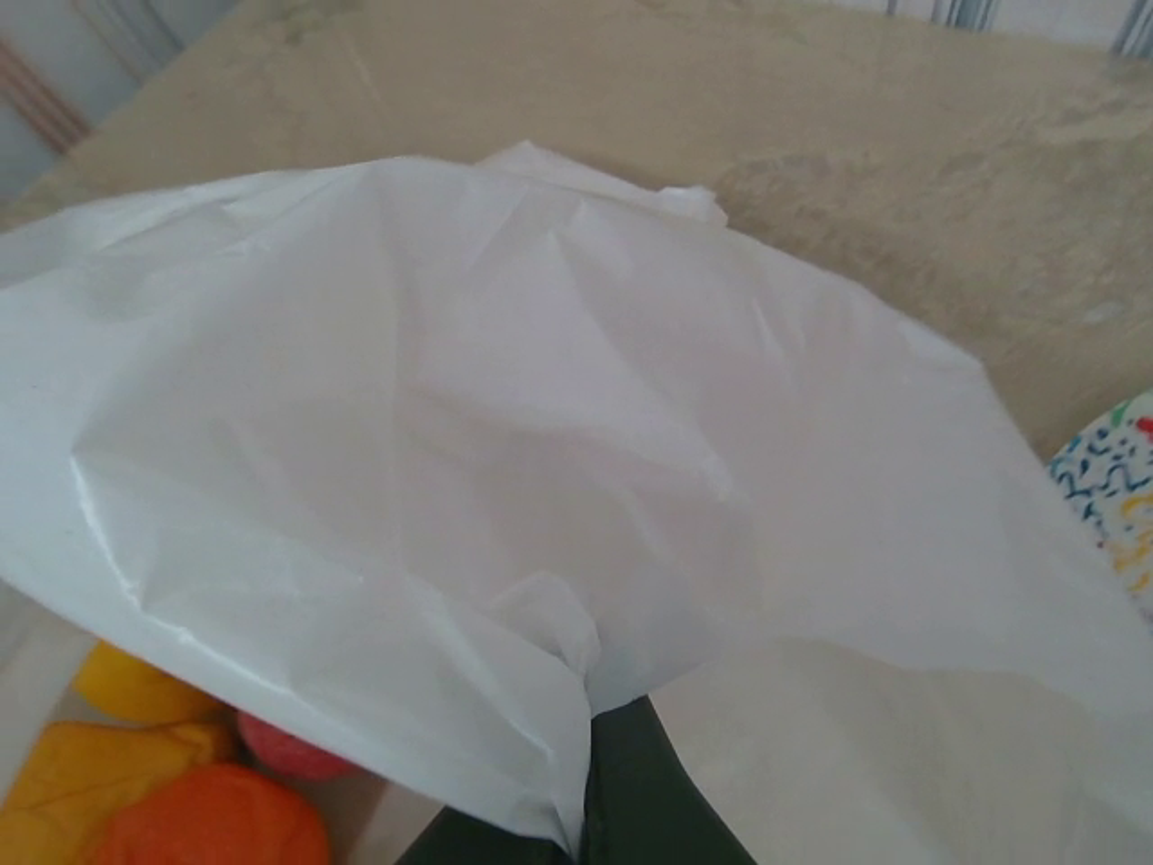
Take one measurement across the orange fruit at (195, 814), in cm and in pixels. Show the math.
Real size: about 5.9 cm
Edge pixels: (116, 814), (317, 814)
Size in the image = 317 - 116 = 201 px
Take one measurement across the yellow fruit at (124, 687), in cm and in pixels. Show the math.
Real size: about 4.2 cm
Edge pixels: (81, 666), (192, 722)
Size in the image = sqrt((192 - 81)^2 + (722 - 666)^2) = 124 px
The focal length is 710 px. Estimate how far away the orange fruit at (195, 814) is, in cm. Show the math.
Depth = focal length * real size / size in the image = 710 * 5.9 / 201 = 20.8 cm
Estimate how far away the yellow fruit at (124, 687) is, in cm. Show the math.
Depth = focal length * real size / size in the image = 710 * 4.2 / 124 = 24.0 cm
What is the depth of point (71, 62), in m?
0.544
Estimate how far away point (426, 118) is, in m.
0.440
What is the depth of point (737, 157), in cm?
36.6
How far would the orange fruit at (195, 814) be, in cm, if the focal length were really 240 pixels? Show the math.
Depth = focal length * real size / size in the image = 240 * 5.9 / 201 = 7.0 cm
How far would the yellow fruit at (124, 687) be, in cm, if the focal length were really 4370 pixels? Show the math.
Depth = focal length * real size / size in the image = 4370 * 4.2 / 124 = 148.0 cm
